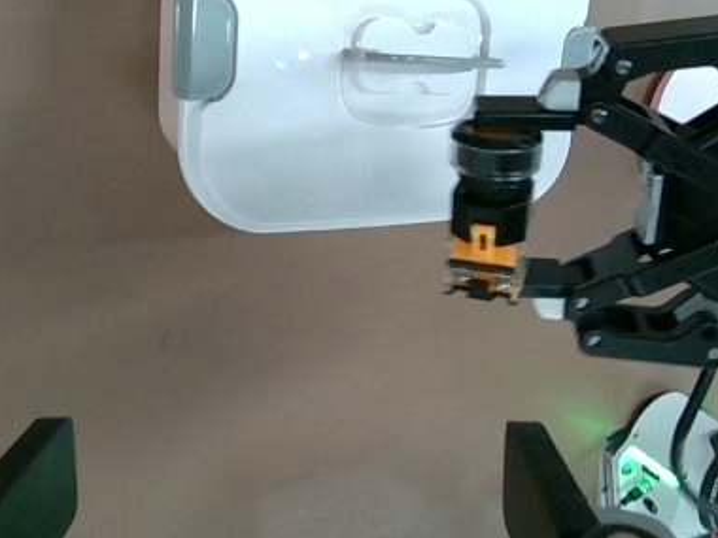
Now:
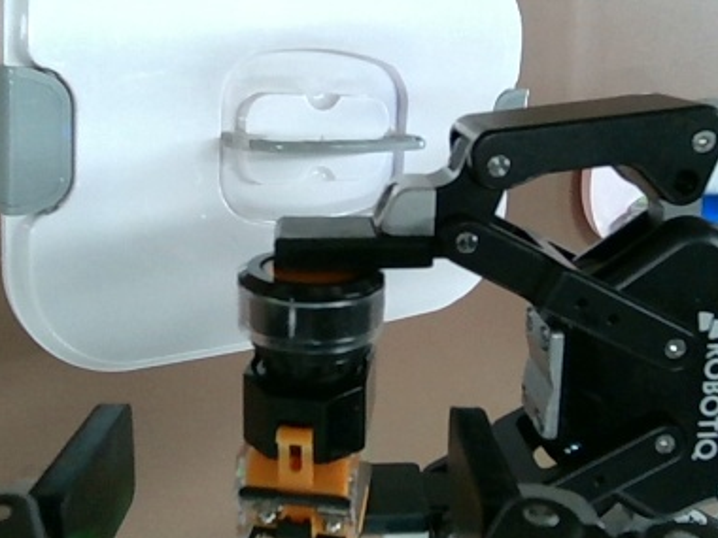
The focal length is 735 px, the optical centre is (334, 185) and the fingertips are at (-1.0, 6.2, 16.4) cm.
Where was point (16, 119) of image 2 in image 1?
[197, 27]
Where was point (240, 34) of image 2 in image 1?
out of view
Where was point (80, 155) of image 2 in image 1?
[239, 59]
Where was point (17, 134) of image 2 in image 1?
[198, 39]
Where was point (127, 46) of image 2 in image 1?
out of view
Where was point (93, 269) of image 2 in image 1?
[246, 147]
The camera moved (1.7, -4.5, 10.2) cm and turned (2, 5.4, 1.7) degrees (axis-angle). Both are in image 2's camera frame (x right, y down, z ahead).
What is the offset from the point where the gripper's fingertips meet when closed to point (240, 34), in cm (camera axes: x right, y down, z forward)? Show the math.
Same point in image 1: out of view, so can't triangulate
Depth by eye ≈ 37.1 cm
Right of the camera = (x - centre x) × depth / focal length = (240 - 334) × 37.1 / 735 = -4.7 cm
Down from the camera = (y - centre y) × depth / focal length = (34 - 185) × 37.1 / 735 = -7.6 cm
Offset = (right, down, depth) - fingertips = (-4.7, -7.6, 37.1) - (-1.0, 6.2, 16.4) = (-3.7, -13.8, 20.7) cm
If I closed now, would that point be between the fingertips? no
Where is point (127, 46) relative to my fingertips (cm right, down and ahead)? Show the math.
Same point in image 1: out of view, so can't triangulate
Depth by eye ≈ 33.8 cm
Right of the camera = (x - centre x) × depth / focal length = (127 - 334) × 33.8 / 735 = -9.5 cm
Down from the camera = (y - centre y) × depth / focal length = (46 - 185) × 33.8 / 735 = -6.4 cm
Offset = (right, down, depth) - fingertips = (-9.5, -6.4, 33.8) - (-1.0, 6.2, 16.4) = (-8.5, -12.6, 17.4) cm
If I closed now, would that point be between the fingertips? no
